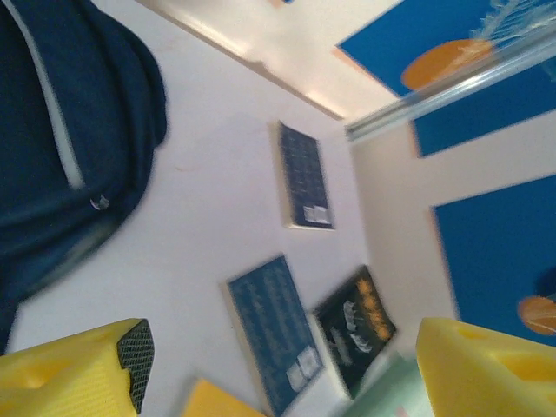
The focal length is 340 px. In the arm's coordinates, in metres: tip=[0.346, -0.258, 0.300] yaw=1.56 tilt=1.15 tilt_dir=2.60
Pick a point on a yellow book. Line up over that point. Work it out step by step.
Yellow book: at (209, 401)
Where the gripper would land: (13, 362)
Error right in the image ≈ 0.177 m
Error up in the image ≈ -0.035 m
Image right, in the arm's axes = (cos(yaw), sin(yaw)) = (cos(1.56), sin(1.56)) = (0.011, 1.000)
Image up, in the arm's axes = (-sin(yaw), cos(yaw)) = (-1.000, 0.011)
Move = error right × image right + error up × image up = 0.177 × (0.011, 1.000) + (-0.035) × (-1.000, 0.011) = (0.037, 0.177) m
Goal = tip + move = (0.346, -0.258) + (0.037, 0.177) = (0.383, -0.081) m
Distance to move = √(0.037² + 0.177²) = 0.181 m
Lined up to begin with (within 0.02 m)? 0.181 ≥ 0.02, so no
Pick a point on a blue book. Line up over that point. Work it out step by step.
Blue book: at (267, 312)
Where the gripper would land: (13, 362)
Error right in the image ≈ 0.261 m
Error up in the image ≈ 0.066 m
Image right, in the arm's axes = (cos(yaw), sin(yaw)) = (cos(1.56), sin(1.56)) = (0.011, 1.000)
Image up, in the arm's axes = (-sin(yaw), cos(yaw)) = (-1.000, 0.011)
Move = error right × image right + error up × image up = 0.261 × (0.011, 1.000) + 0.066 × (-1.000, 0.011) = (-0.063, 0.262) m
Goal = tip + move = (0.346, -0.258) + (-0.063, 0.262) = (0.283, 0.004) m
Distance to move = √((-0.063)² + 0.262²) = 0.269 m
Lined up to begin with (within 0.02 m)? 0.269 ≥ 0.02, so no
